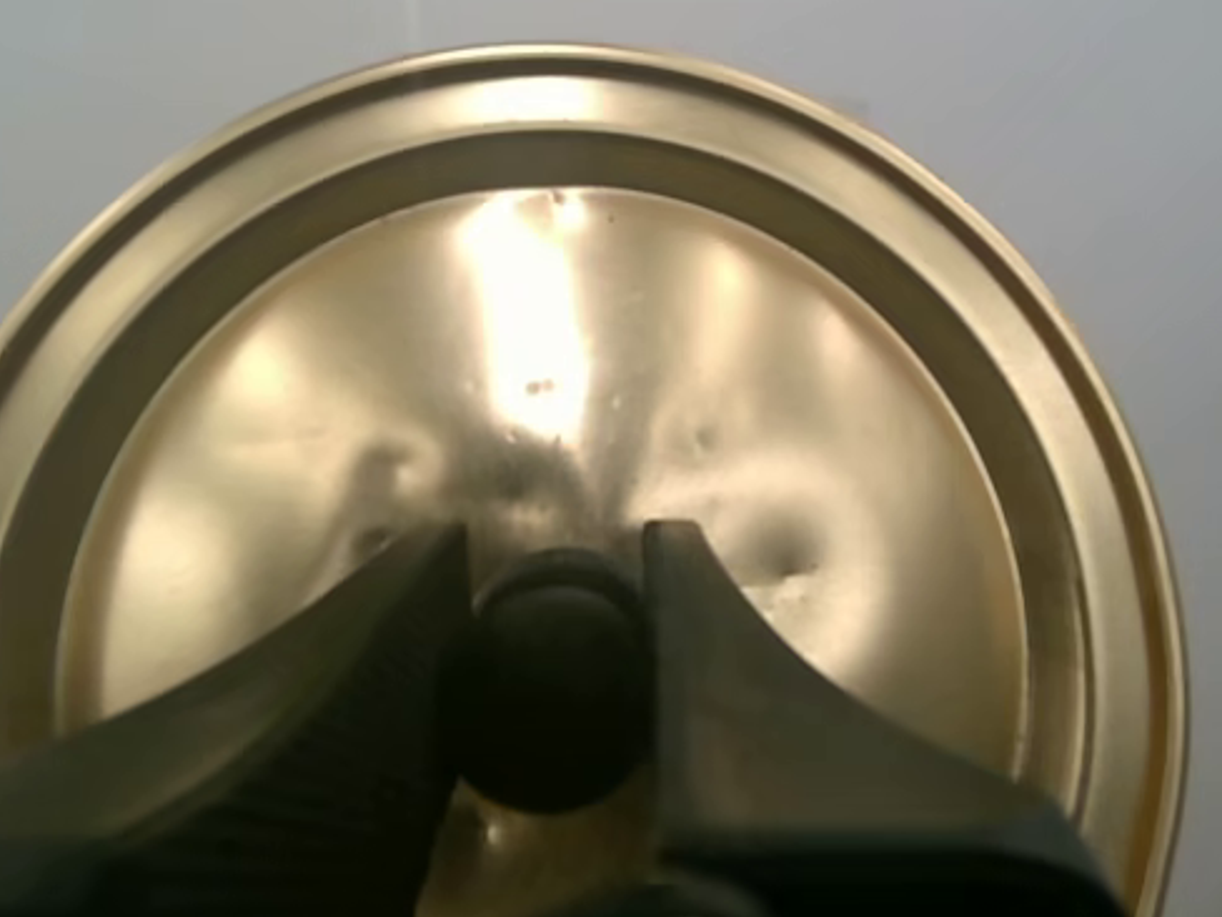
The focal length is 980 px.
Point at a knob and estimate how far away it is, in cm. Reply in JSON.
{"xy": [554, 687], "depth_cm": 11.1}
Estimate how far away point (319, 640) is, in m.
0.09
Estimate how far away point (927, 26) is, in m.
0.35
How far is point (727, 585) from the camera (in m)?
0.10
